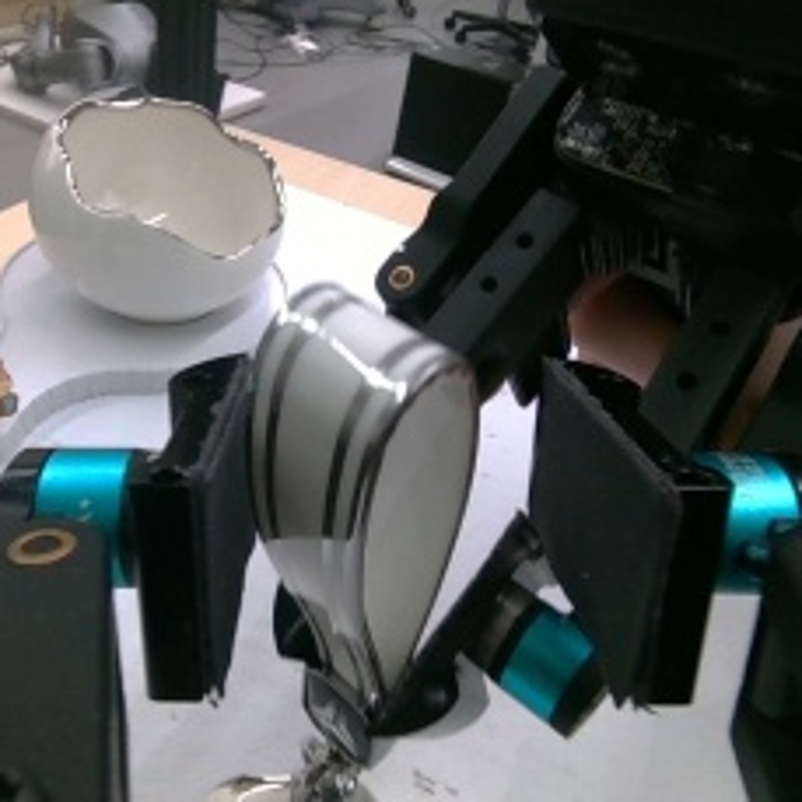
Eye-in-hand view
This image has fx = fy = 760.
[request] Can you estimate how wide the eggshell-looking bowl actually is? A rough figure will do. Write numbers in words.
[reply] one hundred thirty-three millimetres
[request] Range to the eggshell-looking bowl? A rough figure will do. Write numbers in words.
[reply] four hundred forty-six millimetres
